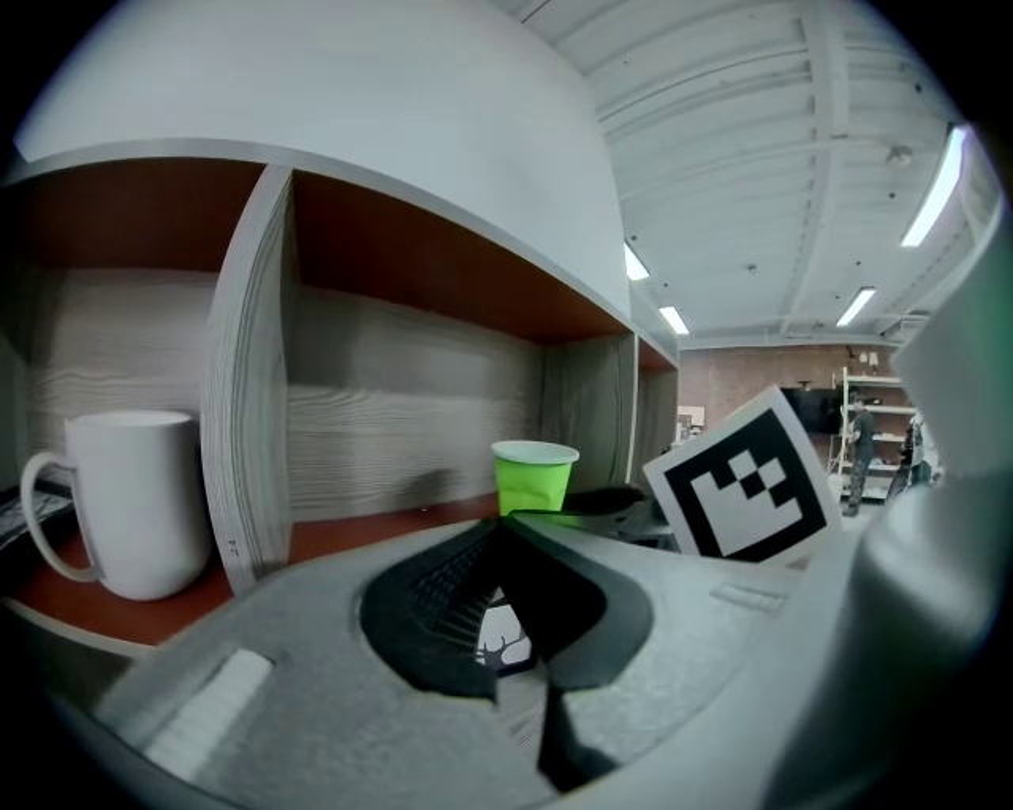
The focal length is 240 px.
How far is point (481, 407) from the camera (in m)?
0.276
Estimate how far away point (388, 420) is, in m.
0.208
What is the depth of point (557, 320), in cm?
23.5
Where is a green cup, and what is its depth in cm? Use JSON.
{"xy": [535, 473], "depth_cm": 16.8}
